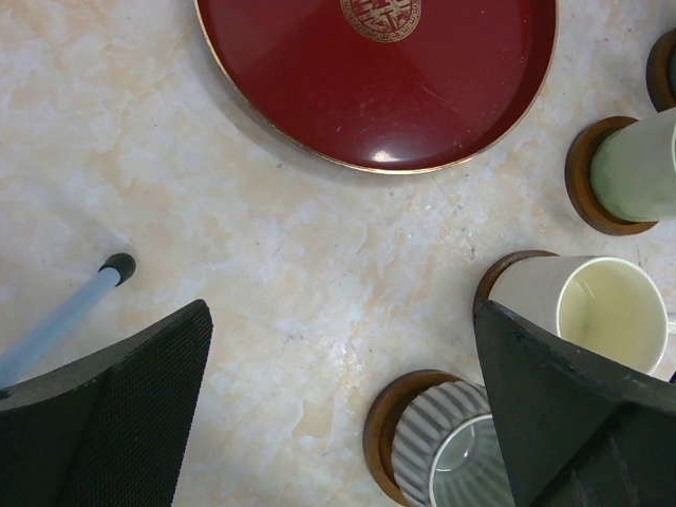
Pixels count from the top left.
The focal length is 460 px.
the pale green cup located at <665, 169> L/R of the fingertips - Right
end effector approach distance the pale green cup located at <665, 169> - 0.176 meters
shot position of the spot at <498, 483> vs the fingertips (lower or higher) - Lower
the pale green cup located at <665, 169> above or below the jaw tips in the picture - Above
